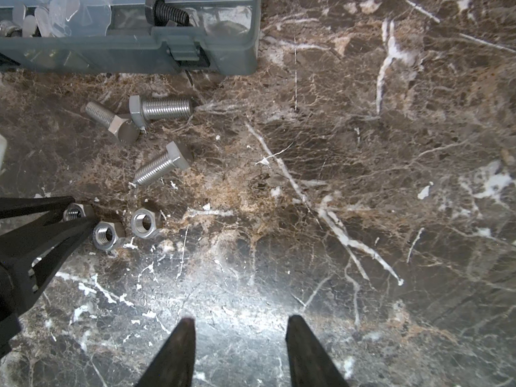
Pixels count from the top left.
Input: Which direction, left or right, would a camera pan that heads toward the silver screw @ (178, 157)?
[A] right
[B] left
Output: B
Input: If you covered the right half of this photo with your hand, would most of the silver nut @ (108, 236) still be visible?
[A] yes
[B] no
Output: A
Input: If the robot turns its camera a little to the left, does the black screw @ (162, 13) move toward the middle of the view?
[A] no
[B] yes
Output: B
